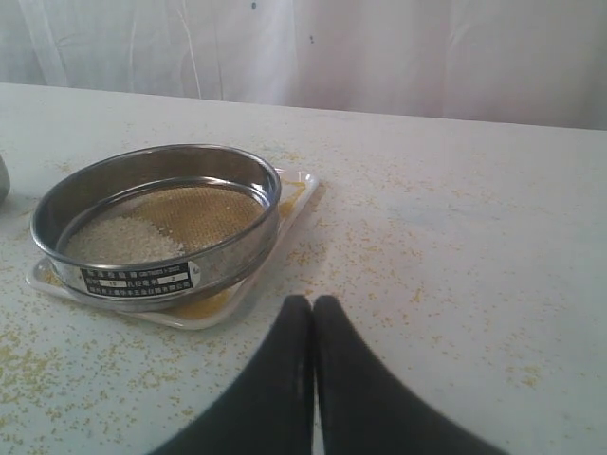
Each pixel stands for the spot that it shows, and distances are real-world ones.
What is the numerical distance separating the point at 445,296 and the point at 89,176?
1.125ft

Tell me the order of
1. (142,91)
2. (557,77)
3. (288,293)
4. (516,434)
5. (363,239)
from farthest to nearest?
1. (142,91)
2. (557,77)
3. (363,239)
4. (288,293)
5. (516,434)

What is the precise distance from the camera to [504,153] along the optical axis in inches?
22.86

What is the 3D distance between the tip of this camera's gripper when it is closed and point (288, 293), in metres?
0.263

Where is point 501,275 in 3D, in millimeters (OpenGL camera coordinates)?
(166, -56, -392)

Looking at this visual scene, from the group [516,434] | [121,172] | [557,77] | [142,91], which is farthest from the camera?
[142,91]

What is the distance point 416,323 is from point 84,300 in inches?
9.83

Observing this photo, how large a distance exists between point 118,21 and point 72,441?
0.746 m

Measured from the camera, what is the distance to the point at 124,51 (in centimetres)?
86.1

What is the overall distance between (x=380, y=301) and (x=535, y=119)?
457mm

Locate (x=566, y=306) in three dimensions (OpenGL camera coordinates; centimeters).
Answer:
(20.2, -7.5, -36.1)

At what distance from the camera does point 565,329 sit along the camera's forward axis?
1.122 feet

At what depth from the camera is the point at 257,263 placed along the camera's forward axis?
1.301ft

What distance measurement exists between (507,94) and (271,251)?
17.70 inches

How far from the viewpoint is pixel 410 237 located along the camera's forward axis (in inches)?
17.32

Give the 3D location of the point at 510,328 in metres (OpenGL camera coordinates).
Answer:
(0.152, -0.088, -0.343)

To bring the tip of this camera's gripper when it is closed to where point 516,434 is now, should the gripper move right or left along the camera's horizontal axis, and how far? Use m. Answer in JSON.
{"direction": "right", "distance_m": 0.124}

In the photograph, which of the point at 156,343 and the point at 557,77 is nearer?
the point at 156,343

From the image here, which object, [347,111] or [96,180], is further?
[347,111]

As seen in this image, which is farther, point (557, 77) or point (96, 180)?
point (557, 77)

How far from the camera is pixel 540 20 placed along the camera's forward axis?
604mm

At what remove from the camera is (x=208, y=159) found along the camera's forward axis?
1.665 ft

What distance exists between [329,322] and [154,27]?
829 mm

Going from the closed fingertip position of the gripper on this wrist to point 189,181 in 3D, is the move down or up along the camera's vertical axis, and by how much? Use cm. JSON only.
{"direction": "up", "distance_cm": 6.3}

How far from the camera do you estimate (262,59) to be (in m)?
0.768

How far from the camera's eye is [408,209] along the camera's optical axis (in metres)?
0.482

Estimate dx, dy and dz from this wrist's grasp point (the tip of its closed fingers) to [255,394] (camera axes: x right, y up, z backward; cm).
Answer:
(-0.9, 0.4, 4.5)
